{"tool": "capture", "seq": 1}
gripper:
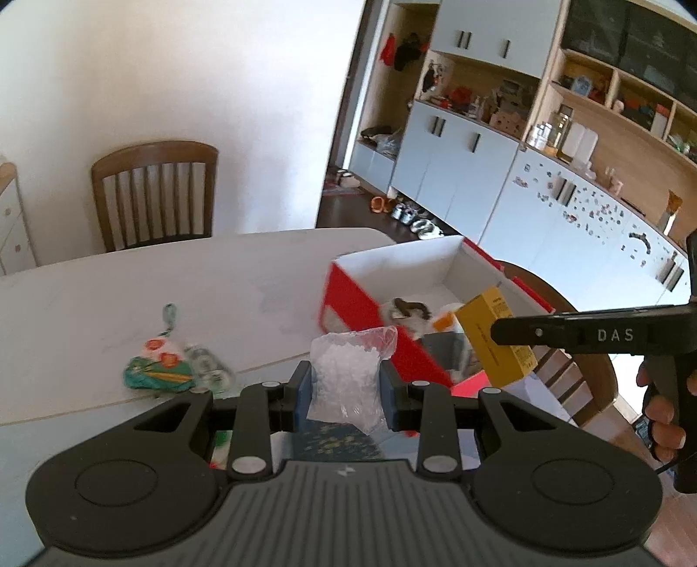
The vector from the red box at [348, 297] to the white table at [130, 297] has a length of thirty-two centimetres.
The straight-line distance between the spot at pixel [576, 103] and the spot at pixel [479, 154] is eighty-four centimetres.
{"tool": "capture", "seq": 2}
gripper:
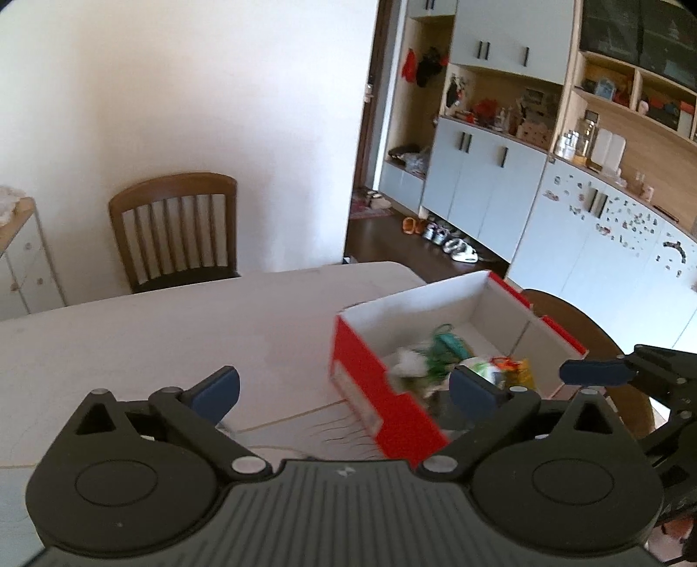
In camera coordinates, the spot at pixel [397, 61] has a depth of two hundred forty centimetres.
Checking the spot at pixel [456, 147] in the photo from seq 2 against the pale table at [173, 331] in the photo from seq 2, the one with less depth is the pale table at [173, 331] in the photo from seq 2.
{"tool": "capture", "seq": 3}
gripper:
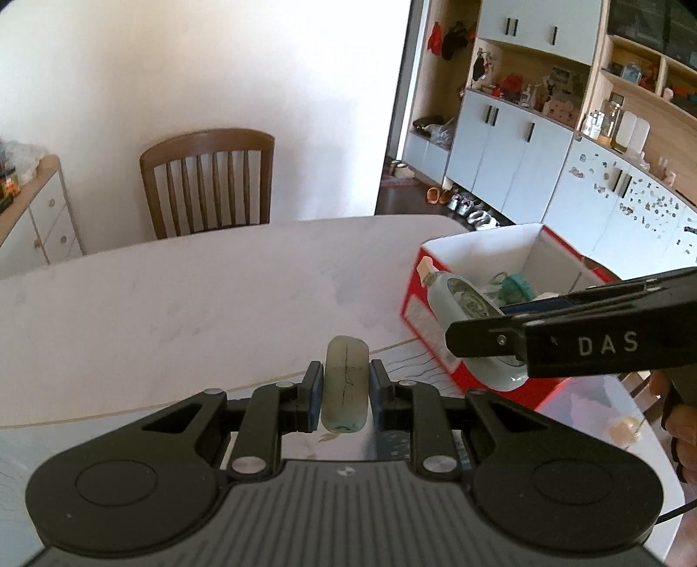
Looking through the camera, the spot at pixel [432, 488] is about five centimetres away.
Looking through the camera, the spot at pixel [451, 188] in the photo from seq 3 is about two hundred sixty-one centimetres away.
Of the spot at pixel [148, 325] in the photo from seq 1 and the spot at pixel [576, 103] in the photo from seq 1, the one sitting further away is the spot at pixel [576, 103] in the photo from seq 1.
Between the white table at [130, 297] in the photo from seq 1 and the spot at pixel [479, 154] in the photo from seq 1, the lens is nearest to the white table at [130, 297] in the photo from seq 1.
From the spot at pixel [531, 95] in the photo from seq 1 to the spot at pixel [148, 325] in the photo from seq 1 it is two hundred fifty-eight centimetres.
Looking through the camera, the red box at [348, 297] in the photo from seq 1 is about thirty-eight centimetres away.
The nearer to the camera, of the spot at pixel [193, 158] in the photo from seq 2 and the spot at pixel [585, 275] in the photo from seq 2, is the spot at pixel [193, 158] in the photo from seq 2.
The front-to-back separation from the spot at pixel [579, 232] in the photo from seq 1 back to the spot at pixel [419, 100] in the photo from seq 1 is seventy-three centimetres.
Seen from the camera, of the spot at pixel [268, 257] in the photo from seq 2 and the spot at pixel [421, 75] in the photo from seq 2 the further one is the spot at pixel [421, 75] in the photo from seq 2.
